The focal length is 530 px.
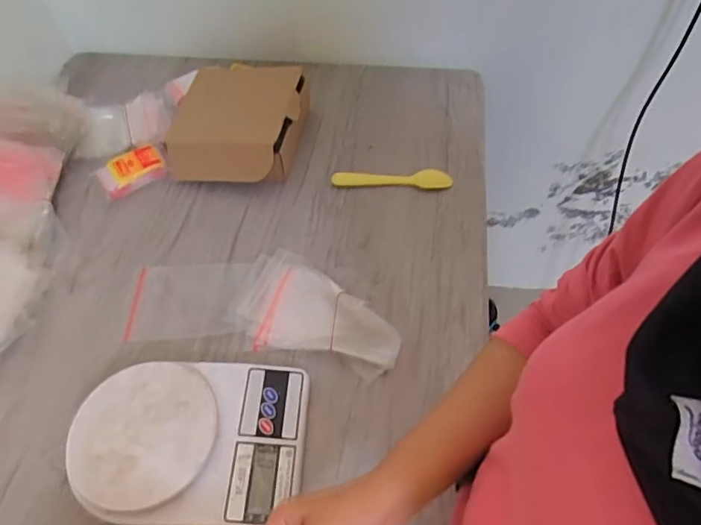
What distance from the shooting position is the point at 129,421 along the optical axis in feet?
1.58

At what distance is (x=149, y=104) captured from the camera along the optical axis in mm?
778

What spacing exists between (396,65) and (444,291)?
41.6cm

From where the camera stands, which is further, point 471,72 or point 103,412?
point 471,72

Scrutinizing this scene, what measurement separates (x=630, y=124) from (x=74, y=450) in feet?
3.05

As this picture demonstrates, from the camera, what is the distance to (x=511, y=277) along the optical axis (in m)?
1.30

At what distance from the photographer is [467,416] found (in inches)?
15.12

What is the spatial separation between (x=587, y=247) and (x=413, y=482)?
98.5 centimetres

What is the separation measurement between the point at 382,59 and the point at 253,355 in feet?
1.67

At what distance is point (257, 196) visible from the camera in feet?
2.24

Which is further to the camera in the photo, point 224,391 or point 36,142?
point 36,142

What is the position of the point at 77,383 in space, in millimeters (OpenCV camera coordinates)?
(-282, 125, 542)

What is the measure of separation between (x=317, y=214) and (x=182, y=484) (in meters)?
0.35

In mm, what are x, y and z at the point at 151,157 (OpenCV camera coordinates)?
(-267, -140, 702)

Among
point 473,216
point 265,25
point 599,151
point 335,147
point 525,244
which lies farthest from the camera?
point 525,244

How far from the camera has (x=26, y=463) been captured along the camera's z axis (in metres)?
0.50

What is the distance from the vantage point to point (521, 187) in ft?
3.52

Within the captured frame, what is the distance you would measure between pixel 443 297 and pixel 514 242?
685 mm

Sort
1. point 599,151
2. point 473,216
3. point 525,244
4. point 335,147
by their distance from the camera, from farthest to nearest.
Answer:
point 525,244 → point 599,151 → point 335,147 → point 473,216

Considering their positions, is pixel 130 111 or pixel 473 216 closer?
pixel 473 216

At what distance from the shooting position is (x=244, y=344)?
0.56 m

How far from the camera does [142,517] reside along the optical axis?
1.472 feet

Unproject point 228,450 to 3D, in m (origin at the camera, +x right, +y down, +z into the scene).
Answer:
(-0.112, 0.172, 0.481)
